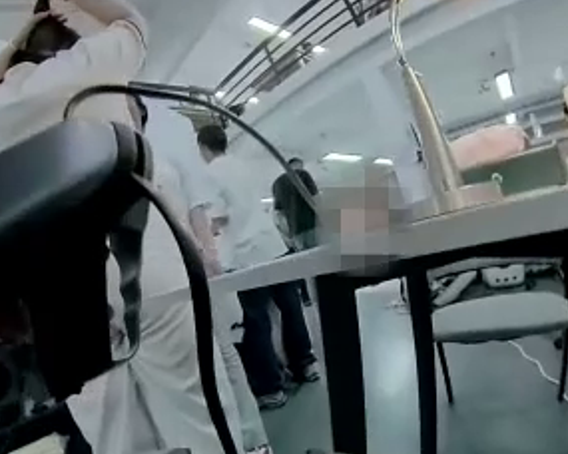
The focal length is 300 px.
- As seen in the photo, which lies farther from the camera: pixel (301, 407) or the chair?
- Pixel (301, 407)
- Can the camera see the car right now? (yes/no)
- No
